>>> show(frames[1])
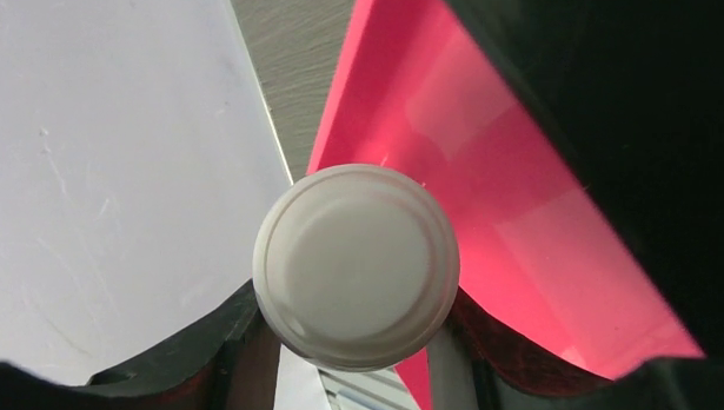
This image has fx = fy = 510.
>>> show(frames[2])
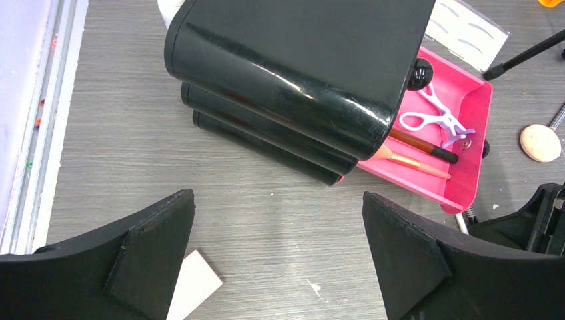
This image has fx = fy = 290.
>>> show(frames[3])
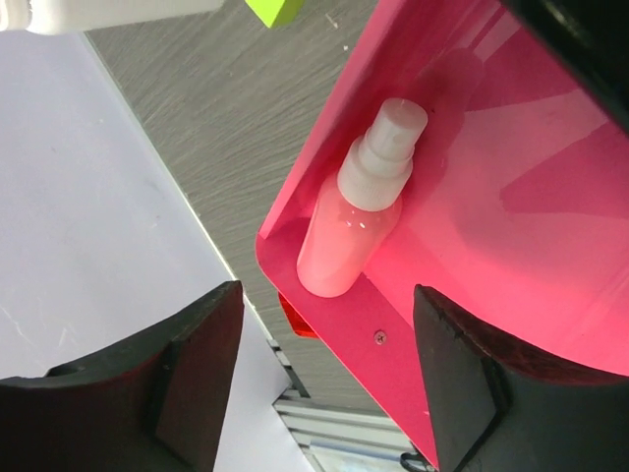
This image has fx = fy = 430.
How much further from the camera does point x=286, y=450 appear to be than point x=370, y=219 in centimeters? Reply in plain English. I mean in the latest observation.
Depth difference is 41.5 cm.
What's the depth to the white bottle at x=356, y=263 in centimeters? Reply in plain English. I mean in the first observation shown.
10.0 cm or so.
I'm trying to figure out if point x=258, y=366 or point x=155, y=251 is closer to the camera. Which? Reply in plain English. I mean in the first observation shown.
The nearer one is point x=258, y=366.
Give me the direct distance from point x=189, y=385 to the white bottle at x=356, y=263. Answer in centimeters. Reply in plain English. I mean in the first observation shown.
Estimated: 4.2 cm.
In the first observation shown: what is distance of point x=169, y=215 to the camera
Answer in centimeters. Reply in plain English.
Looks like 49.4 cm.
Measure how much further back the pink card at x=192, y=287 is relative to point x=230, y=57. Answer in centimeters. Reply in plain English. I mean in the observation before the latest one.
By about 11.2 cm.
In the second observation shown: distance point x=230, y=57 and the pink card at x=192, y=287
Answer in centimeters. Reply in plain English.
I get 25.8 cm.
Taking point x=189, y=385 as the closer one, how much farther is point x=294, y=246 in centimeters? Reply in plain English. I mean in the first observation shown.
3.4 cm, approximately.
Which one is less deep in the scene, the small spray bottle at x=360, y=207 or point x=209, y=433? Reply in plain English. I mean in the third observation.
The nearer one is point x=209, y=433.
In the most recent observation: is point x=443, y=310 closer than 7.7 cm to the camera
no
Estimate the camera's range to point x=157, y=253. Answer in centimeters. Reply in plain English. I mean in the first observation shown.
That's 48.8 cm.
